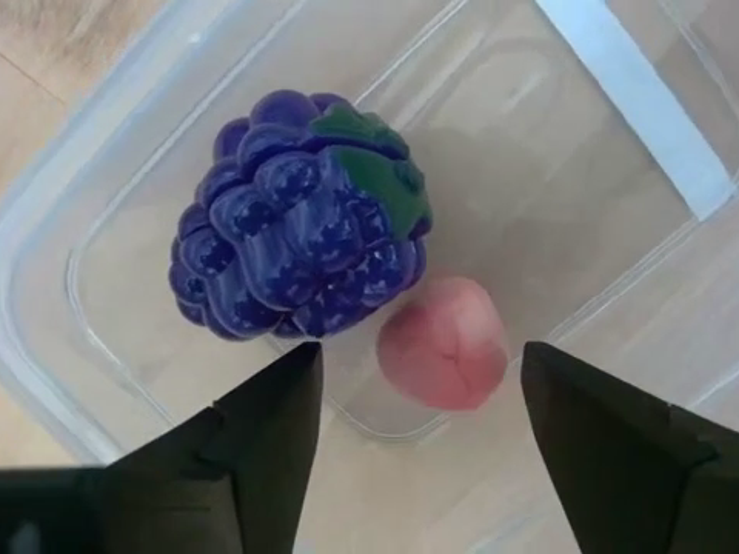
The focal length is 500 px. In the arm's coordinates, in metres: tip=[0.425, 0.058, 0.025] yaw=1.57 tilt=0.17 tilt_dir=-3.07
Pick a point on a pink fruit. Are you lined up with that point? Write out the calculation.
Pink fruit: at (442, 342)
Where the gripper would land: (426, 363)
Offset right in the image ≈ 0.004 m
Offset up in the image ≈ 0.005 m
Image right, in the arm's axes = (cos(yaw), sin(yaw)) = (cos(1.57), sin(1.57)) = (0.001, 1.000)
Image up, in the arm's axes = (-sin(yaw), cos(yaw)) = (-1.000, 0.001)
Move = offset right × image right + offset up × image up = 0.004 × (0.001, 1.000) + 0.005 × (-1.000, 0.001) = (-0.005, 0.004) m
Goal = tip + move = (0.425, 0.058) + (-0.005, 0.004) = (0.420, 0.062) m
Distance to move = √((-0.005)² + 0.004²) = 0.006 m
Lined up (within 0.02 m)? 0.006 < 0.02, so yes
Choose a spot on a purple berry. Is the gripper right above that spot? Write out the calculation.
Purple berry: at (296, 216)
Where the gripper would land: (426, 363)
Offset right in the image ≈ -0.025 m
Offset up in the image ≈ 0.034 m
Image right, in the arm's axes = (cos(yaw), sin(yaw)) = (cos(1.57), sin(1.57)) = (0.001, 1.000)
Image up, in the arm's axes = (-sin(yaw), cos(yaw)) = (-1.000, 0.001)
Move = offset right × image right + offset up × image up = -0.025 × (0.001, 1.000) + 0.034 × (-1.000, 0.001) = (-0.034, -0.025) m
Goal = tip + move = (0.425, 0.058) + (-0.034, -0.025) = (0.391, 0.033) m
Distance to move = √((-0.034)² + (-0.025)²) = 0.042 m
Lined up (within 0.02 m)? 0.042 ≥ 0.02, so no
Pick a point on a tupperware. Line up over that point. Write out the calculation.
Tupperware: at (23, 293)
Where the gripper would land: (426, 363)
Offset right in the image ≈ -0.113 m
Offset up in the image ≈ 0.010 m
Image right, in the arm's axes = (cos(yaw), sin(yaw)) = (cos(1.57), sin(1.57)) = (0.001, 1.000)
Image up, in the arm's axes = (-sin(yaw), cos(yaw)) = (-1.000, 0.001)
Move = offset right × image right + offset up × image up = -0.113 × (0.001, 1.000) + 0.010 × (-1.000, 0.001) = (-0.010, -0.113) m
Goal = tip + move = (0.425, 0.058) + (-0.010, -0.113) = (0.415, -0.055) m
Distance to move = √((-0.010)² + (-0.113)²) = 0.113 m
Lined up to begin with (within 0.02 m)? 0.113 ≥ 0.02, so no
